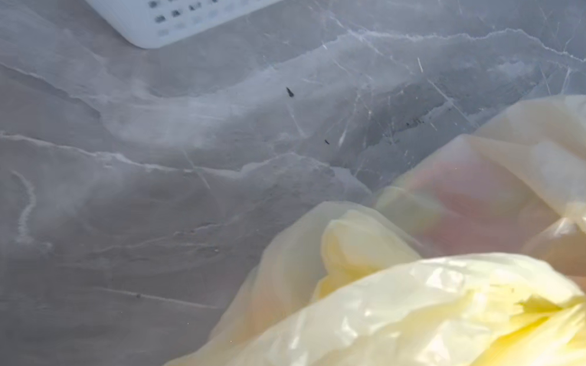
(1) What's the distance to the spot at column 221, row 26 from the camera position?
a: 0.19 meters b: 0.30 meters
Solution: b
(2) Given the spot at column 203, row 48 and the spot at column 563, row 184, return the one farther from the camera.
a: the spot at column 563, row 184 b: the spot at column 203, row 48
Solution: b
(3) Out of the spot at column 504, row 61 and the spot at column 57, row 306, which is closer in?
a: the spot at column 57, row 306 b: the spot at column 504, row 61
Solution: a
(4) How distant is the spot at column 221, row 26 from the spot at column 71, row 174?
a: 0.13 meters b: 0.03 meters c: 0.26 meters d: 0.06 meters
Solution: a
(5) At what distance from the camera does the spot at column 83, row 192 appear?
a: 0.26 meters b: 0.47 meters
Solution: a
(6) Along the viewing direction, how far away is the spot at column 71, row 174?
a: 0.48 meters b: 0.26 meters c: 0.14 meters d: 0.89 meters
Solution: b
